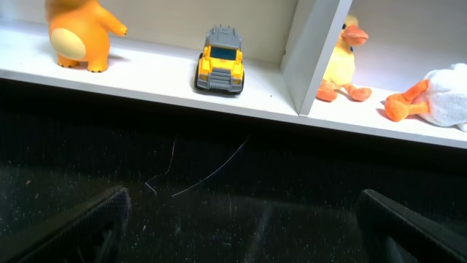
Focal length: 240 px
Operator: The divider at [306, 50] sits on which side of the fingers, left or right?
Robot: right
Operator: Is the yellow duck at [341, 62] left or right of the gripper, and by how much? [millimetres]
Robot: 166 to the right
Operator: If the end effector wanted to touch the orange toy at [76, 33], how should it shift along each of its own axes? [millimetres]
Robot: 187 to the left, 56 up and 225 forward
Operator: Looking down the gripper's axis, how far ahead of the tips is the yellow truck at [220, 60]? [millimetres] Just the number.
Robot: 246
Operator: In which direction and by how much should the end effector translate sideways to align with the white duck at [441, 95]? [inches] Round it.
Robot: 12 to the right
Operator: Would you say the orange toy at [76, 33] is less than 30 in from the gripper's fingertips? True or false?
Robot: true
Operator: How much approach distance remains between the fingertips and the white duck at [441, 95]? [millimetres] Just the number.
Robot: 256
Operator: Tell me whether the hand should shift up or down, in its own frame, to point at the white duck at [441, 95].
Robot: down
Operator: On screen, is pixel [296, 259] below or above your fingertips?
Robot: below
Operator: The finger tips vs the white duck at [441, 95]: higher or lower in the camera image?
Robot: lower
